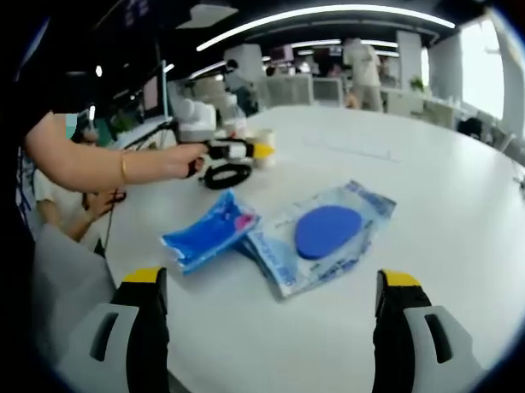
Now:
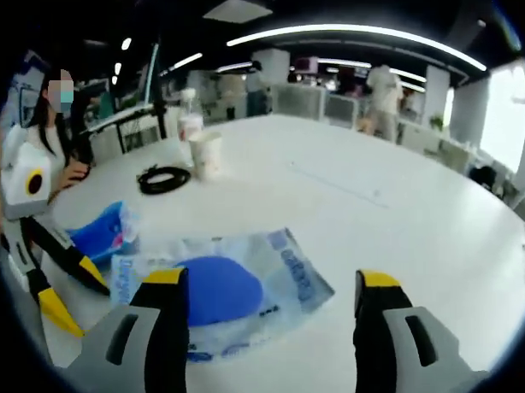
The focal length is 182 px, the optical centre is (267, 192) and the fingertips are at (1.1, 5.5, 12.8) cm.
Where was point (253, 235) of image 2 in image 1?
[336, 188]
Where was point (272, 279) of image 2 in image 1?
[361, 208]
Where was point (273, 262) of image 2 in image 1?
[356, 199]
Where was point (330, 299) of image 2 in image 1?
[395, 208]
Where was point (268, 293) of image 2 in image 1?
[363, 215]
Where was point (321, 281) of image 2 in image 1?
[387, 200]
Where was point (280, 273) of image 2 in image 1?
[363, 203]
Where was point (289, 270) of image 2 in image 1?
[366, 200]
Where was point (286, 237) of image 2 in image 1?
[353, 185]
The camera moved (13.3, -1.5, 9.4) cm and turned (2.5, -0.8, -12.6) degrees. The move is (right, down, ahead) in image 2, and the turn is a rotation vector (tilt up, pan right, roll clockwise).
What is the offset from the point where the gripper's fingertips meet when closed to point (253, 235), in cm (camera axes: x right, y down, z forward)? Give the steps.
Same point in image 1: (336, 188)
Lens distortion: small
Corrected for the turn = (336, 188) rotated by (-2.5, 0.8, 12.6) degrees = (337, 211)
Disparity in x = 337 − 253 = 84 px
Pixels from centre = 337 − 267 = 70 px
Depth = (focal length × move right − pixels from centre × move ahead) / disparity = (182 × 13.3 − 70 × 9.4) / 84 = (2420.6 − 658) / 84 = 1762.6 / 84 = 21.0 cm
Right of the camera ≈ -1.7 cm
Down from the camera ≈ 5.1 cm
From the fingertips = (right, down, depth) − fingertips = (-1.7, 5.1, 21.0) − (1.1, 5.5, 12.8) = (-2.8, -0.4, 8.2) cm
Between the fingers? no
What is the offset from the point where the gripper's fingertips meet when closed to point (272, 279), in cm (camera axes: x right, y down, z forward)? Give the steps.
Same point in image 1: (361, 208)
Lens distortion: too large to triangulate
Estimated depth ≈ 15.6 cm
Right of the camera ≈ 0.4 cm
Down from the camera ≈ 8.2 cm
From the fingertips = (right, down, depth) − fingertips = (0.4, 8.2, 15.6) − (1.1, 5.5, 12.8) = (-0.7, 2.7, 2.8) cm
Between the fingers? no
